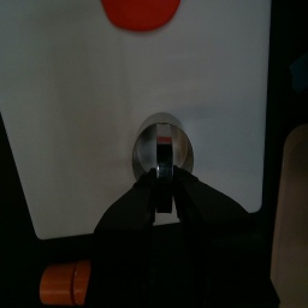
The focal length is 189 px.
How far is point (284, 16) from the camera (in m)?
0.18
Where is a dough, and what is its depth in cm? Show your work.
Pixel: (140, 12)
Opposite edges: (107, 16), (172, 16)
Apparent span = 172 - 107 = 65 px
Real span ≈ 6.3 cm
Depth = focal length * real span / apparent span = 189 * 6.3 / 65 = 18.3 cm
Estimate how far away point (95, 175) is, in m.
0.22
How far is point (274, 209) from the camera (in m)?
0.23
